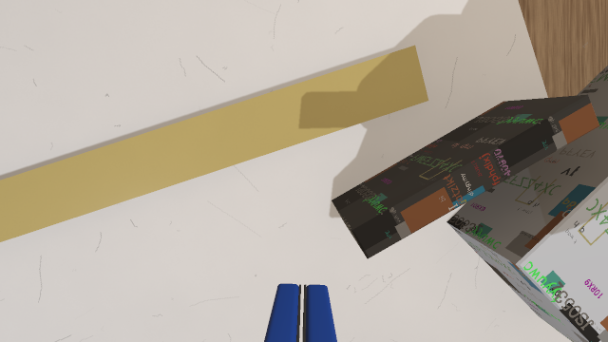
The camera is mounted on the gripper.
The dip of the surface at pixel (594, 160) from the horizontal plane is 90 degrees.
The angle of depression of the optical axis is 80 degrees.
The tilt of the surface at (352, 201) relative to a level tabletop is 90 degrees.
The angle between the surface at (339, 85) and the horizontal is 0 degrees.
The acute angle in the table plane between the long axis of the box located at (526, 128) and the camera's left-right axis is 30 degrees.
